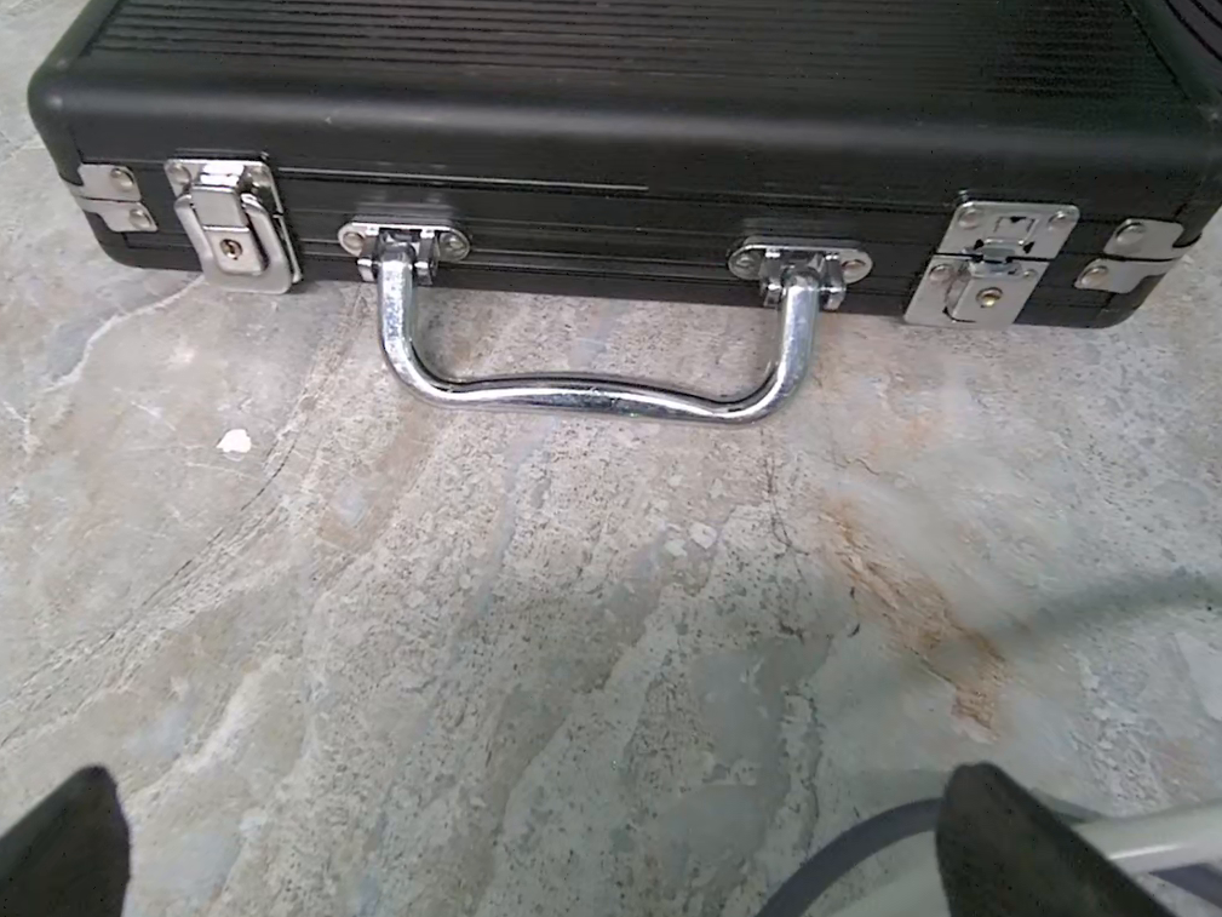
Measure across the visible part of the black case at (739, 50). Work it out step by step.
Physical span ~ 29.6 cm
Edges: (66, 35), (1194, 61)
Span in pixels = sqrt((1194 - 66)**2 + (61 - 35)**2) = 1128 px
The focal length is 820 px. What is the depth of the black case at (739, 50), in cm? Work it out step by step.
Depth = focal length * physical span / span in pixels = 820 * 29.6 / 1128 = 21.5 cm
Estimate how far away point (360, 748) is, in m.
0.172
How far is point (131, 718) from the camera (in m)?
0.175
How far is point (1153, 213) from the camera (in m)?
0.203
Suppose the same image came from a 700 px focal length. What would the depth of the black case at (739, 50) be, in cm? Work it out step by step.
Depth = focal length * physical span / span in pixels = 700 * 29.6 / 1128 = 18.4 cm
